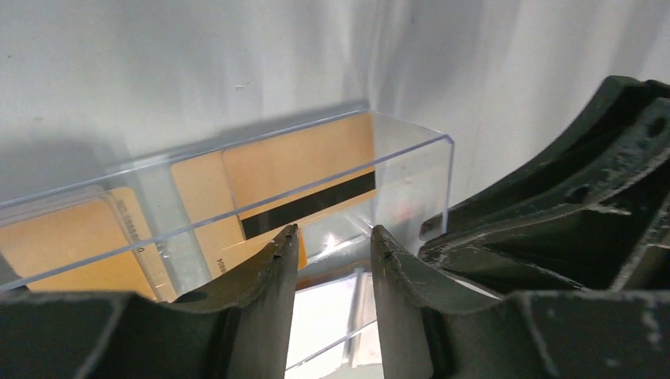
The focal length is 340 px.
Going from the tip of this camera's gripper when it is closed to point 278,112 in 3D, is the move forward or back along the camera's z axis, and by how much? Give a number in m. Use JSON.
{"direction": "forward", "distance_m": 0.020}

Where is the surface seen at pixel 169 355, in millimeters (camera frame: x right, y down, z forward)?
(-21, 21, 42)

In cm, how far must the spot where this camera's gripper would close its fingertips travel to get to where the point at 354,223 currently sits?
8.0

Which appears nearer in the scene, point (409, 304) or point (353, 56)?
point (409, 304)

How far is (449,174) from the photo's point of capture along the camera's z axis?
24.7 cm

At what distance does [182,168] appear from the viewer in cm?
15.6

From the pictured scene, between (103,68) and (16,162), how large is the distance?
0.155ft

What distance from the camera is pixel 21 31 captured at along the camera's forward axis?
112 millimetres

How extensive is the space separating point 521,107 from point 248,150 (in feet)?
0.73

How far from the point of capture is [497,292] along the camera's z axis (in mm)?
171

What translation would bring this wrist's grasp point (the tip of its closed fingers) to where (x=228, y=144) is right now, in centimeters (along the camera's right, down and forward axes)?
(-5.0, -4.1, 1.3)

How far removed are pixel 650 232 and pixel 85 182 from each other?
22.2cm

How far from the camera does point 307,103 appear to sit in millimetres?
175

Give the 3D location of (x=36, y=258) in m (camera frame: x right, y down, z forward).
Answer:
(-0.120, 0.027, 0.135)

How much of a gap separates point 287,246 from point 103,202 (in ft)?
0.29

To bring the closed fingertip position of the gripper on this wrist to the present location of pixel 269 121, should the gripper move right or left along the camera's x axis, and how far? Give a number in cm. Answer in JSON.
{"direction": "left", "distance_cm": 3.2}

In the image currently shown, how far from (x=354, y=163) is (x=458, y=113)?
0.09m

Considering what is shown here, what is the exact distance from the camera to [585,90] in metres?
0.31

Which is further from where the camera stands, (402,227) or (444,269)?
(402,227)

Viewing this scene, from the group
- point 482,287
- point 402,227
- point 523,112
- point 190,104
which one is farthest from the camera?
point 523,112

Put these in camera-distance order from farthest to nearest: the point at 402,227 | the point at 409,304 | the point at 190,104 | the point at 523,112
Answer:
the point at 523,112 > the point at 402,227 > the point at 190,104 > the point at 409,304

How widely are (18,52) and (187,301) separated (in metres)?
0.11

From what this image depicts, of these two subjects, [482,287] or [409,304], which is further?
[482,287]

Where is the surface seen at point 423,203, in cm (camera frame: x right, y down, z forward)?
(6.5, 1.0, 25.7)

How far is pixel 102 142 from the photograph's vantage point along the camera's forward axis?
0.446ft

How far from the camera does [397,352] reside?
84mm

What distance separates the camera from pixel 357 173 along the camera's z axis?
21.0 centimetres
